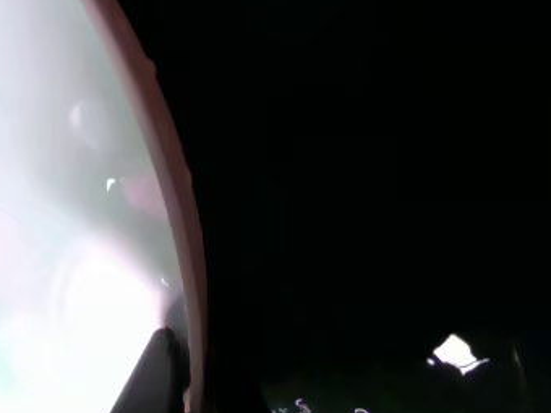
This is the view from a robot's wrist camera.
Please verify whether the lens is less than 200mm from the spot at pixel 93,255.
Yes.

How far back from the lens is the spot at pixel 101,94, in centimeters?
The spot at pixel 101,94 appears at a camera distance of 8.3cm.

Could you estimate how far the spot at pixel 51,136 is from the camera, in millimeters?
The z-distance from the camera to the spot at pixel 51,136 is 89mm.

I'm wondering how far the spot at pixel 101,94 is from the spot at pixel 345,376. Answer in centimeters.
Straight-line distance, the spot at pixel 345,376 to the spot at pixel 101,94: 6.3cm.

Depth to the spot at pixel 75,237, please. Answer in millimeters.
From the viewpoint of this photo, the spot at pixel 75,237 is 96mm away.

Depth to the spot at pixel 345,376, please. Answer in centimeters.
Along the camera's viewing axis, the spot at pixel 345,376 is 9.3cm out.

